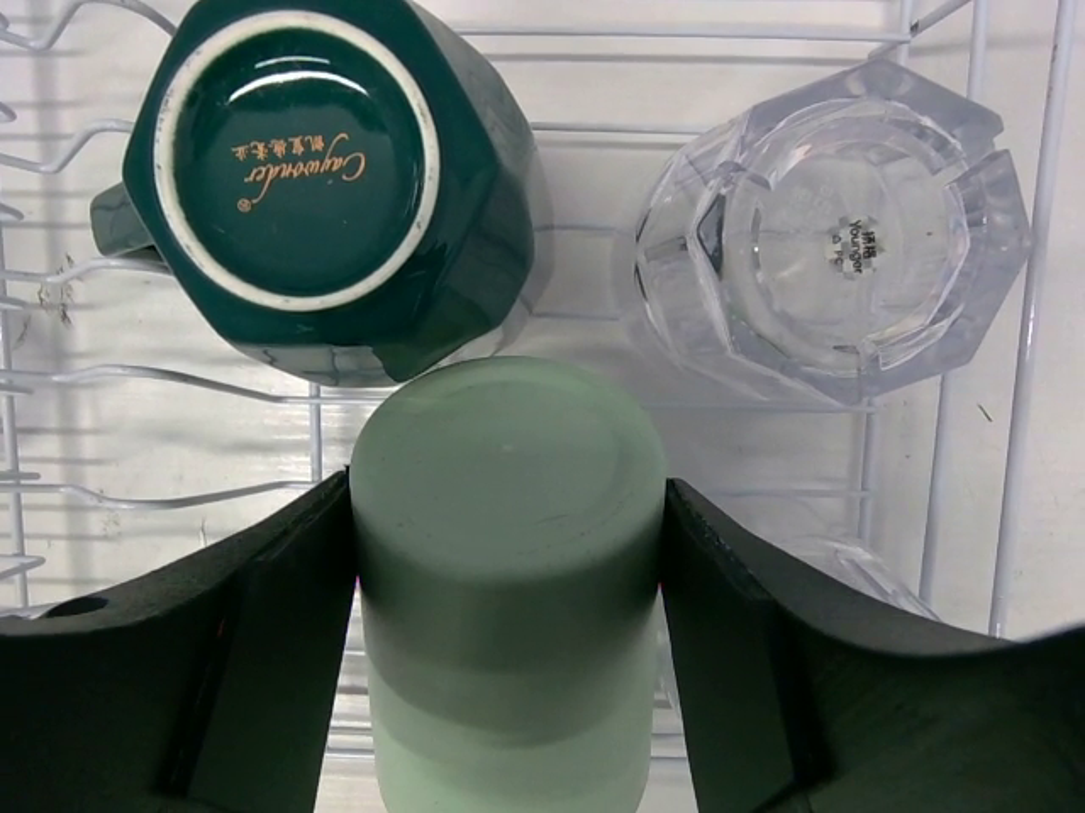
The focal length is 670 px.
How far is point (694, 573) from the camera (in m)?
0.112
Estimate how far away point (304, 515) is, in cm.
11.5
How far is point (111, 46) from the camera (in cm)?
23.4
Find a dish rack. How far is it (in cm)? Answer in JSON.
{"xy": [1001, 425], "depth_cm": 24.4}
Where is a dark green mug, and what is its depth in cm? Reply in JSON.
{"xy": [331, 170], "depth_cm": 10.5}
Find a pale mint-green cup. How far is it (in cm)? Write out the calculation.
Position in the image: (511, 510)
Edge pixels: (361, 585), (656, 585)
Span in the image = 656 - 361 = 295 px
True span ≈ 5.6 cm
Distance from the camera = focal length * true span / span in the image = 670 * 5.6 / 295 = 12.7 cm
